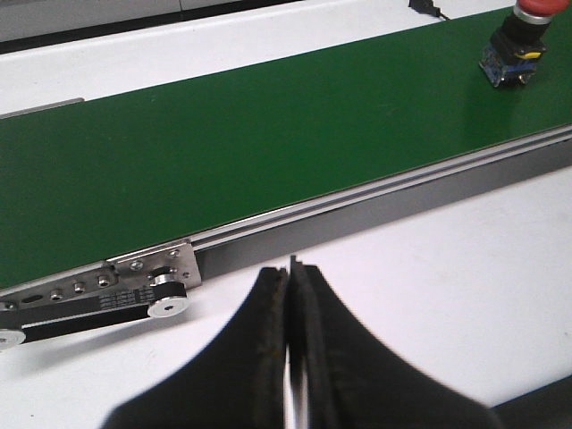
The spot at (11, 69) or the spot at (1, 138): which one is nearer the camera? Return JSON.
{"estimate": "spot at (1, 138)"}
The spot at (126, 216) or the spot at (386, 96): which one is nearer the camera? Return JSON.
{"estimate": "spot at (126, 216)"}
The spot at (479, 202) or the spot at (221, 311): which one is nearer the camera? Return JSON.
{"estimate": "spot at (221, 311)"}
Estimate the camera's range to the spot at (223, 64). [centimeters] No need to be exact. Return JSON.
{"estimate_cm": 49}
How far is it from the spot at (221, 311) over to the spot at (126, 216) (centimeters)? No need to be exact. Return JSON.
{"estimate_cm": 10}
